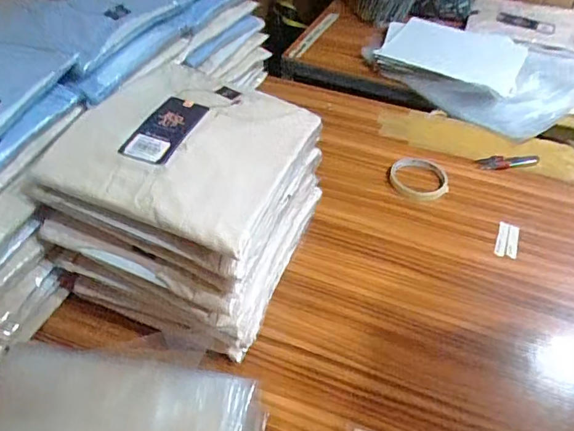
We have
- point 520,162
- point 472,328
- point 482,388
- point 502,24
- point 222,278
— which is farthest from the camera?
point 502,24

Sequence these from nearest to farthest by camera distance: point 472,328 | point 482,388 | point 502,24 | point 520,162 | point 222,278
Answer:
point 222,278 → point 482,388 → point 472,328 → point 520,162 → point 502,24

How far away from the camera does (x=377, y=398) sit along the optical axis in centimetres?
49.4

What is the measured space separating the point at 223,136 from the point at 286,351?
244 mm

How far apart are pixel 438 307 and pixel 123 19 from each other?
0.494 m

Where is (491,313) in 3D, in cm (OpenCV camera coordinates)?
(24.4, 11.8, 57.0)

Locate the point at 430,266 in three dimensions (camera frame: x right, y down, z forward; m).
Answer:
(0.186, 0.066, 0.616)

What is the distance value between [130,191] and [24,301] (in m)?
0.193

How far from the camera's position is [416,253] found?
0.630 meters

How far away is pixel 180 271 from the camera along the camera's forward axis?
0.458 m

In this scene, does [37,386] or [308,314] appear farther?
[308,314]

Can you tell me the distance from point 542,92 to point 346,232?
1.681 ft

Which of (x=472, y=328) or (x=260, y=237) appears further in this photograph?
(x=472, y=328)

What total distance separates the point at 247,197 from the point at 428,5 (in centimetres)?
89.4

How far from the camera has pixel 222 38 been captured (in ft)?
2.413

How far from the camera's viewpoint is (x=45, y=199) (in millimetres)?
447

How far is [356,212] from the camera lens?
0.682 meters

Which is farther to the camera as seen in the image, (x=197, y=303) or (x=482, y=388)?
(x=482, y=388)

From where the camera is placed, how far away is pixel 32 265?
0.501m

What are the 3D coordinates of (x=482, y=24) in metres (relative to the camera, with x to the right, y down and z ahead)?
(0.449, -0.439, 1.093)

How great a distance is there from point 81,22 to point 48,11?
0.038 m

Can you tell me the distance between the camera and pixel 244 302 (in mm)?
483

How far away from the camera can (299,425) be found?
473 millimetres
